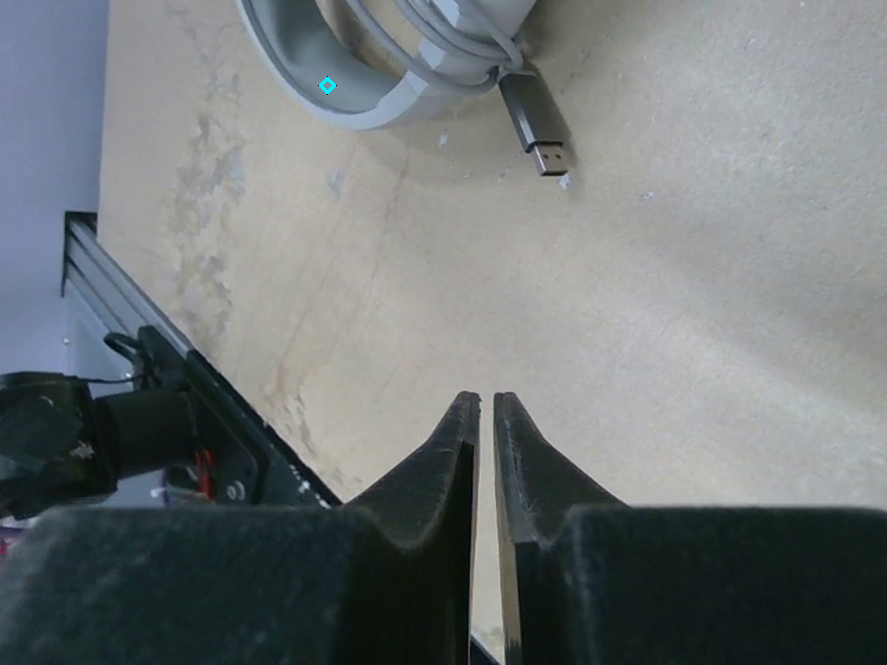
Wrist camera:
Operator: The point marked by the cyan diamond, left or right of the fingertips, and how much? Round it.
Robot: 0.07 meters left
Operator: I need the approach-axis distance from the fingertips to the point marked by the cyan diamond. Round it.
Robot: 0.18 meters
